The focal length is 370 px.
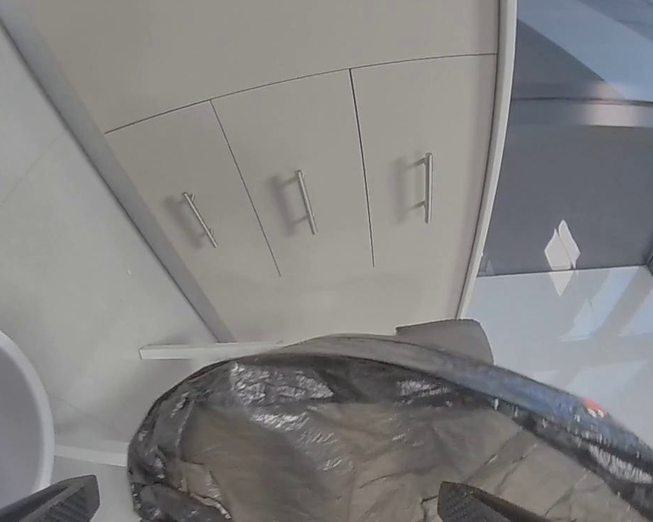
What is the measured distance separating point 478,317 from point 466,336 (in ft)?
3.311

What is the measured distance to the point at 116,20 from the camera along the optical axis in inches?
17.14

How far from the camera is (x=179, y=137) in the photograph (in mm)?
596

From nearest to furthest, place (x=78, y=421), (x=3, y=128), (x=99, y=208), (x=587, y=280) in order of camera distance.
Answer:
(x=3, y=128) → (x=78, y=421) → (x=99, y=208) → (x=587, y=280)

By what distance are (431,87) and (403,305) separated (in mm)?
562

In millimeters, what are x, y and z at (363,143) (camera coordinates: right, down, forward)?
(65, -198, 617)

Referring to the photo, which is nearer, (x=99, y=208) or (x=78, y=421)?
(x=78, y=421)

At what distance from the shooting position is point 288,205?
0.716 meters

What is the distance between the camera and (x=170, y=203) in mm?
702

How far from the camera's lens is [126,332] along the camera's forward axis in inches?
29.14

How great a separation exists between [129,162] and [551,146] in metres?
1.282

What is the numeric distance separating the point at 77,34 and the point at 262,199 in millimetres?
434

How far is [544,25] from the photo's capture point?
938 millimetres

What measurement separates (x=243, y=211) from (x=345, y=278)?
29.8 cm

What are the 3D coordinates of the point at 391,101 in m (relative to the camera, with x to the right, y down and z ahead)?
(0.105, -0.249, 0.561)

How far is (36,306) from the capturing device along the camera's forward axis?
19.55 inches

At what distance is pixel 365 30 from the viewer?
1.577 ft

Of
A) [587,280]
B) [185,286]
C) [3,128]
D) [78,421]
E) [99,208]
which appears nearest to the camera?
[3,128]

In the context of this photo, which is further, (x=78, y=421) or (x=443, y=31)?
(x=78, y=421)

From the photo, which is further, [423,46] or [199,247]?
[199,247]

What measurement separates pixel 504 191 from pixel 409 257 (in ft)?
2.459

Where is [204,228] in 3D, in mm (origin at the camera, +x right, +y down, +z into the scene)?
(-253, -73, 738)

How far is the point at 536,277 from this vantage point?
1.706m
